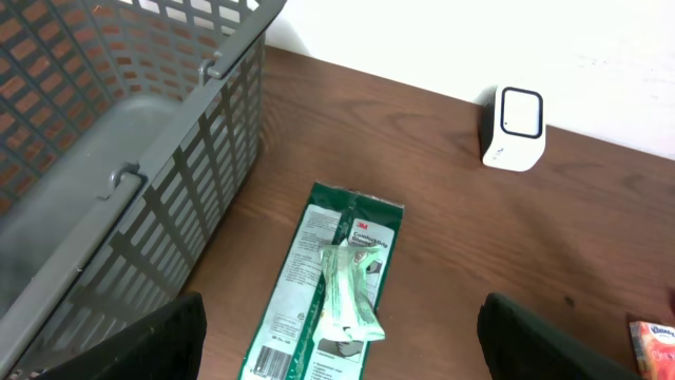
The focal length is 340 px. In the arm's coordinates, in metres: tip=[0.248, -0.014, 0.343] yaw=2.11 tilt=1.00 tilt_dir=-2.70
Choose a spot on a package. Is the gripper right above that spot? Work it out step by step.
Package: pixel (345, 214)
Going straight down, the gripper lands at: (291, 374)
Error right in the picture ≈ 0.060 m
Error up in the picture ≈ 0.206 m
Picture right, in the arm's axes = (cos(yaw), sin(yaw)) = (cos(2.11), sin(2.11)) = (-0.513, 0.858)
Picture up, in the arm's axes = (-sin(yaw), cos(yaw)) = (-0.858, -0.513)
Move = error right · picture right + error up · picture up = 0.060 · (-0.513, 0.858) + 0.206 · (-0.858, -0.513) = (-0.208, -0.054) m
Goal = tip + move = (0.248, -0.014) + (-0.208, -0.054) = (0.040, -0.068) m
Length of the move = √((-0.208)² + (-0.054)²) = 0.215 m
Lined up (within 0.02 m)? 0.215 ≥ 0.02, so no
